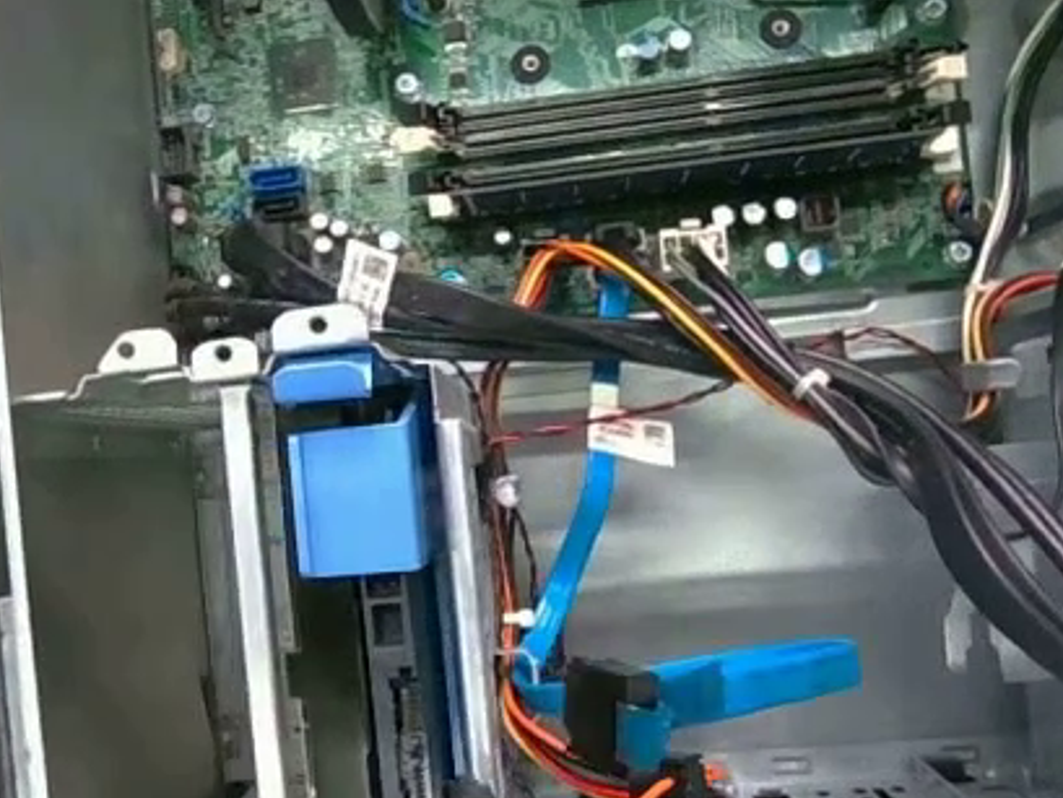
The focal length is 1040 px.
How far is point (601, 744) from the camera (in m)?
0.190
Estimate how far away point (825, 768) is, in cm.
32.3
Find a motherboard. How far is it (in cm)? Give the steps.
Position in the image: (453, 45)
Endpoints: (154, 59), (960, 59)
Apparent span = 960 - 154 = 806 px
Physical span ~ 24.1 cm
Depth = focal length * physical span / apparent span = 1040 * 24.1 / 806 = 31.1 cm
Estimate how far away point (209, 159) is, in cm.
33.2
